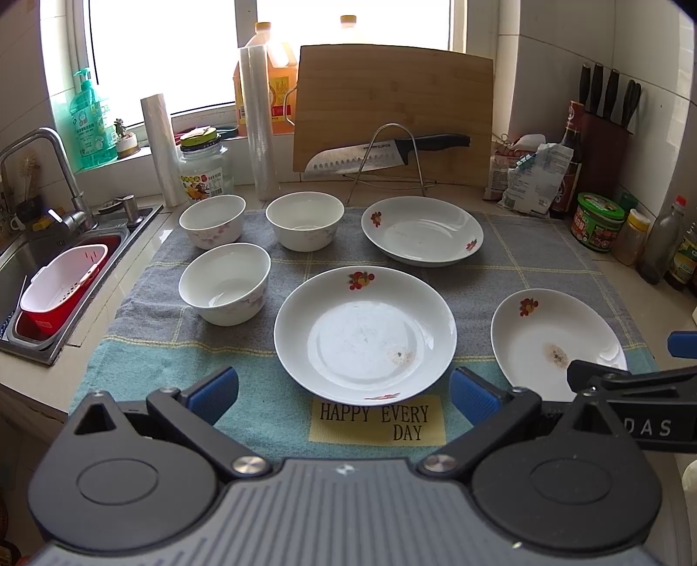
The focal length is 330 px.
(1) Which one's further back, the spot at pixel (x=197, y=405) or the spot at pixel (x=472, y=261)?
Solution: spot at pixel (x=472, y=261)
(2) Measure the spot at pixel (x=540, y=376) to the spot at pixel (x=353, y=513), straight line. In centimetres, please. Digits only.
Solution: 32.4
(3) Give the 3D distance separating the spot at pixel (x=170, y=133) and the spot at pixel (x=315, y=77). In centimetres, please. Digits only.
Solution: 29.8
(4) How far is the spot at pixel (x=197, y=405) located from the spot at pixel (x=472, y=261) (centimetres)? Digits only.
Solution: 42.3
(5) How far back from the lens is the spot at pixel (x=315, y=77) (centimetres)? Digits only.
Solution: 48.9
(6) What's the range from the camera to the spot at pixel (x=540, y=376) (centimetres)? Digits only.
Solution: 29.1
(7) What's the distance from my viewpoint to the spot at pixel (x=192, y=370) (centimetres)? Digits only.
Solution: 30.3
